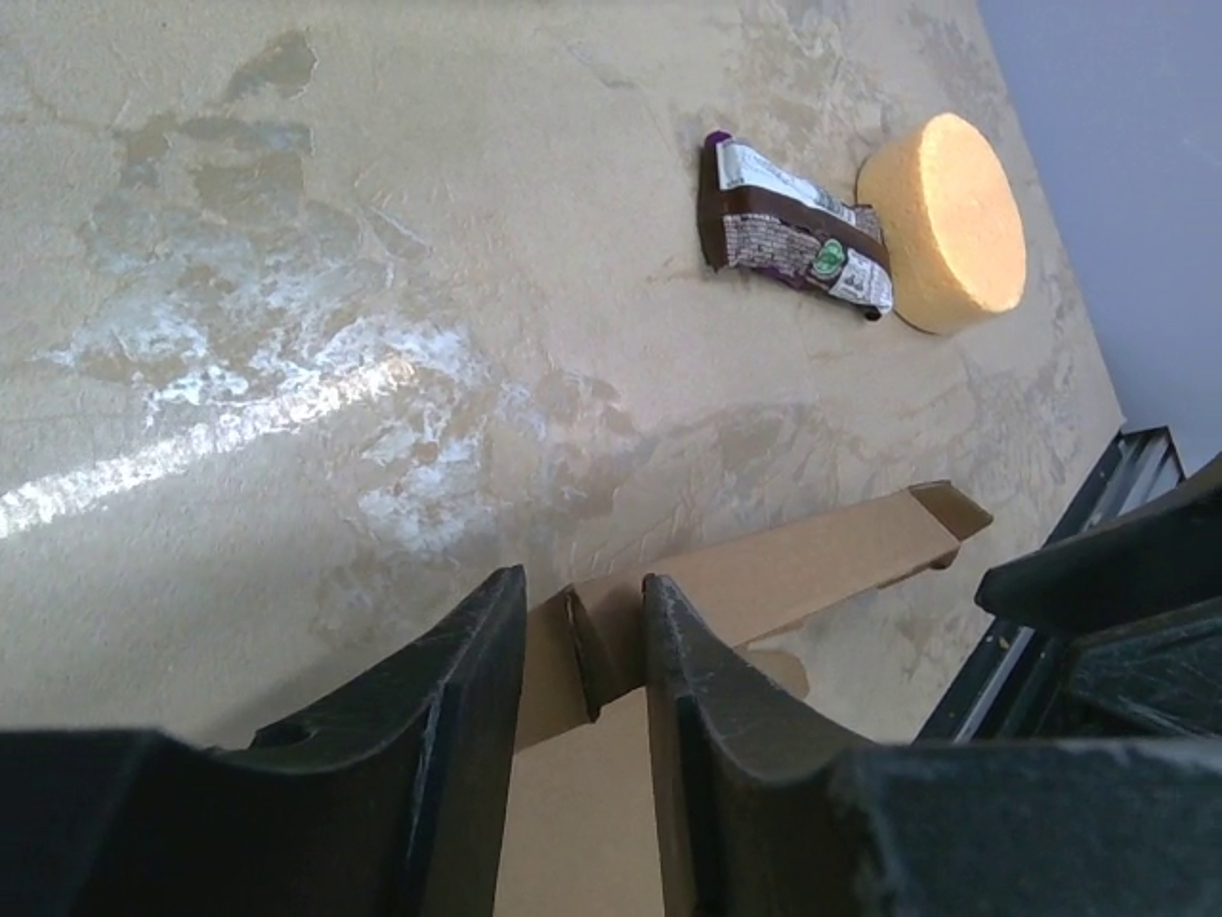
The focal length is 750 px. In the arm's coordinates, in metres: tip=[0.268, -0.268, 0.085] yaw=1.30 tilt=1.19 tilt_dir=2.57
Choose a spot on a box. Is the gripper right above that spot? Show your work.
Box: at (579, 854)
Going straight down, the gripper lands at: (568, 589)
Error right in the picture ≈ 0.053 m
Error up in the picture ≈ -0.071 m
Picture right, in the arm's axes = (cos(yaw), sin(yaw)) = (cos(1.30), sin(1.30)) = (0.267, 0.964)
Picture up, in the arm's axes = (-sin(yaw), cos(yaw)) = (-0.964, 0.267)
Move = error right · picture right + error up · picture up = 0.053 · (0.267, 0.964) + (-0.071) · (-0.964, 0.267) = (0.083, 0.032) m
New position = tip + move = (0.268, -0.268) + (0.083, 0.032) = (0.351, -0.236) m
Distance to move = √(0.083² + 0.032²) = 0.089 m
Lined up (within 0.02 m)? 0.089 ≥ 0.02, so no
